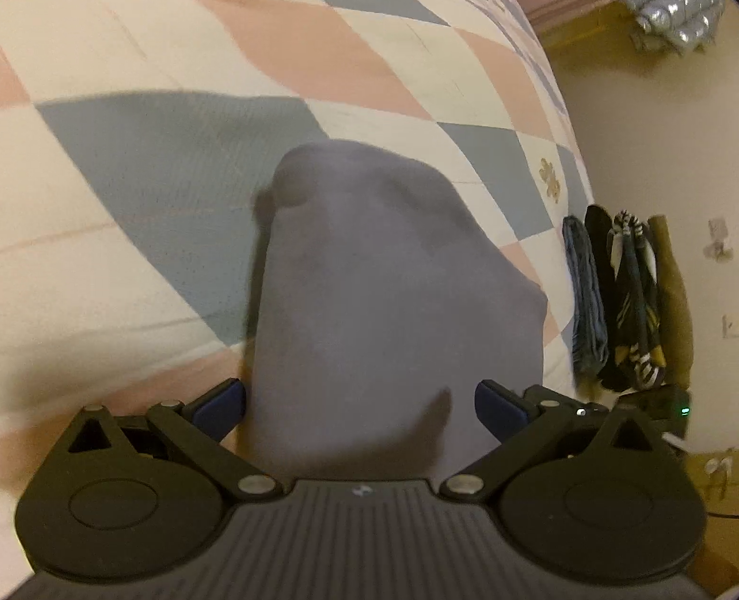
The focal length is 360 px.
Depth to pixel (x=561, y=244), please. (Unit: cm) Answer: Estimated at 44.3 cm.
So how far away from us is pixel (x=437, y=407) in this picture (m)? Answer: It's about 0.163 m away.
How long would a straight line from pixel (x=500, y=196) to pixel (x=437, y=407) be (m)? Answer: Just about 0.228 m.
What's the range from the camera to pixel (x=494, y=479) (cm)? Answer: Depth: 6.1 cm.
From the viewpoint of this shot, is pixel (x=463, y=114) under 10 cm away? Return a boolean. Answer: False
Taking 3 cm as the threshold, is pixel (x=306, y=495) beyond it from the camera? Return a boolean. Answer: True
